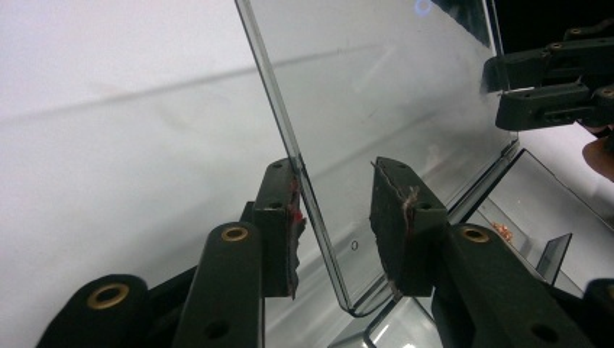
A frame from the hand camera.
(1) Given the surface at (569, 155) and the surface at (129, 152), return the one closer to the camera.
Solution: surface at (129, 152)
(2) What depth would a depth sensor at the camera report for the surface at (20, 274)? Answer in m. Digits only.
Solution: 0.111
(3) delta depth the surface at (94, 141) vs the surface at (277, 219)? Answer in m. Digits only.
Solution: 0.074
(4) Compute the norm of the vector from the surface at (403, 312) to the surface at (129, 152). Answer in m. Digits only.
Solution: 0.155
